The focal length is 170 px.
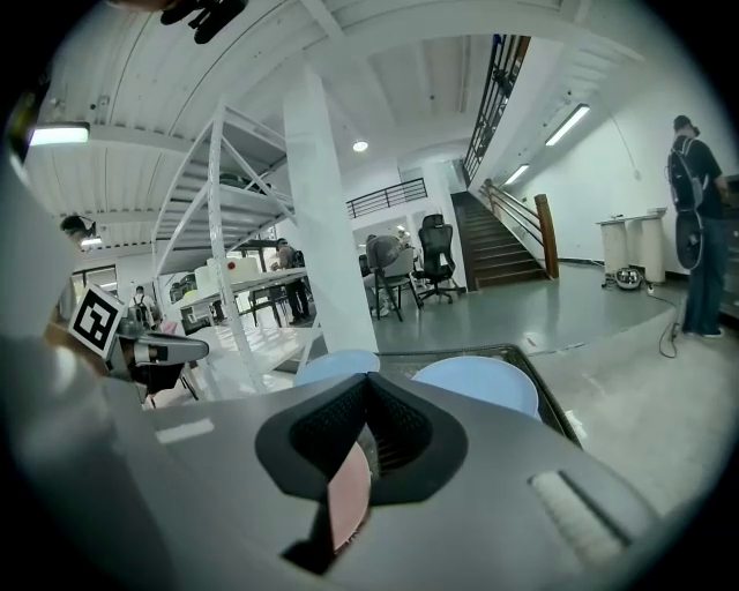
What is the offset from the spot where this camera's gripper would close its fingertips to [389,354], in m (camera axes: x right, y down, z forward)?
(0.068, 0.174, 0.447)

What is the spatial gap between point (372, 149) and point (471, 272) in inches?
244.58

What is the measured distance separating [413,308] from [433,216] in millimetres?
1219

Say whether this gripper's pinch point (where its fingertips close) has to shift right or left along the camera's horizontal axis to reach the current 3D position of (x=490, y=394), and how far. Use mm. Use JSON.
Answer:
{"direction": "right", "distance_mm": 249}

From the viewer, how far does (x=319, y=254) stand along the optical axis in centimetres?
88.3

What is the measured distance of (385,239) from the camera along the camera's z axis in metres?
1.91

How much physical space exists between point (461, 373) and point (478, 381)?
4.4 cm

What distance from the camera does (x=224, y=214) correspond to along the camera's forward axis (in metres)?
0.78

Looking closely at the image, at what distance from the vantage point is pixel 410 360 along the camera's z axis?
50.0 cm

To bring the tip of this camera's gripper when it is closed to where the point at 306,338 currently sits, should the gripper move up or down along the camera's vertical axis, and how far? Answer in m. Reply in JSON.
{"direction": "down", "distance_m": 0.262}

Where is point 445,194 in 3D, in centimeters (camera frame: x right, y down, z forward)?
(107.9, -134.6, 227.6)

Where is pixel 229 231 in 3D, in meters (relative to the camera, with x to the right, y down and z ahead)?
(-1.044, -0.403, 1.043)

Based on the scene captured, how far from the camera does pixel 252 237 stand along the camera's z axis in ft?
4.09

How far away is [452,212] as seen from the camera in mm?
2290

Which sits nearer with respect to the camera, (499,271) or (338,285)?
(338,285)

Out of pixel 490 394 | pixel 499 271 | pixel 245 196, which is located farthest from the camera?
pixel 499 271

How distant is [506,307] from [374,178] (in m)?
6.61

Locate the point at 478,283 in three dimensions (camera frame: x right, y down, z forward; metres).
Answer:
(1.644, -0.045, 2.434)

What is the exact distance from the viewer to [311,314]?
122.88 inches

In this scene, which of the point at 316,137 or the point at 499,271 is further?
the point at 499,271

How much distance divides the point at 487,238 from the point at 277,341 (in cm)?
390.7

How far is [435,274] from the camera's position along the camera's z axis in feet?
6.99

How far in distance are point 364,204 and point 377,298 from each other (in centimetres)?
567.2

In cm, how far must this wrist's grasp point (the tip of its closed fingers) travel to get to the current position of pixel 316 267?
85.2

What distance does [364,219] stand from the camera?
6.50 meters

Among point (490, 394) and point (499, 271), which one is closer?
point (490, 394)

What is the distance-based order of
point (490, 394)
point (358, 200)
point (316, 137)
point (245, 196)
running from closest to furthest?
point (490, 394) → point (245, 196) → point (316, 137) → point (358, 200)
